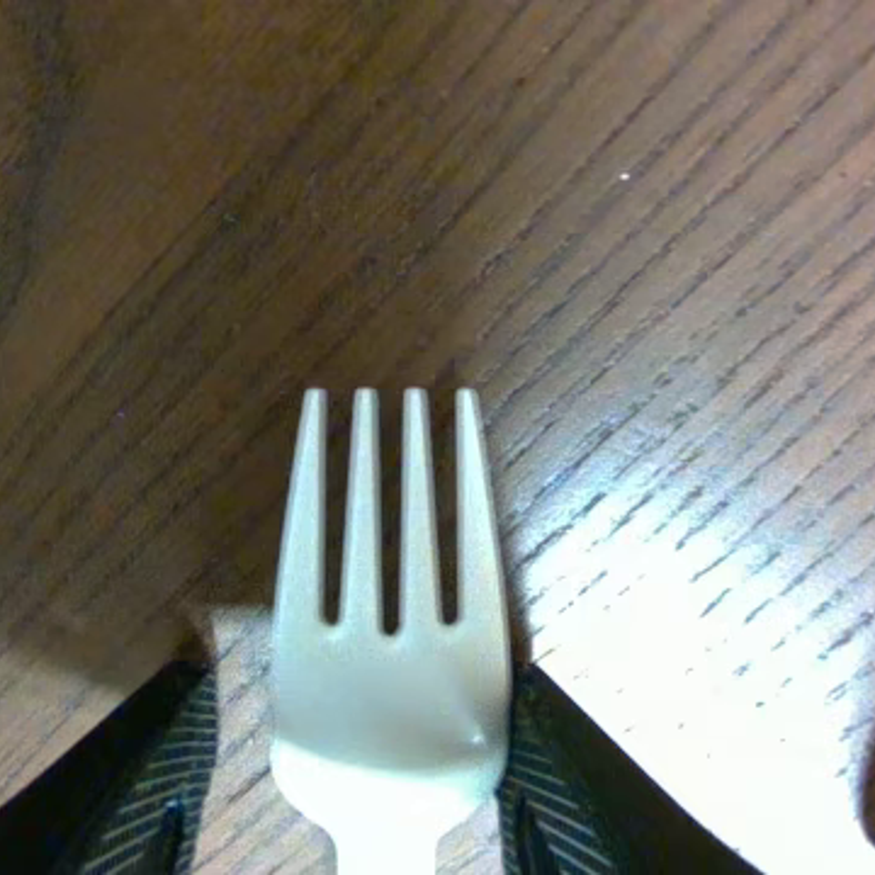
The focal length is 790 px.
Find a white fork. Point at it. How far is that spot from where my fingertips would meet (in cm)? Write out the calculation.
Where the fingertips would meet: at (348, 723), depth ≈ 9.5 cm
White fork: at (387, 701), depth ≈ 8.5 cm
Forward = object depth − fingertip depth = 8.5 − 9.5 = -1.0 cm
Right of the fingertips ≈ 0.4 cm
Down from the fingertips ≈ -0.6 cm
Distance = √(forward² + right² + down²) = √((-1.0)² + 0.4² + (-0.6)²) = 1.2 cm
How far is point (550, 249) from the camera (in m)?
0.08
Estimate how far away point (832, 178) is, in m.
0.07
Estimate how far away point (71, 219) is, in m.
0.08
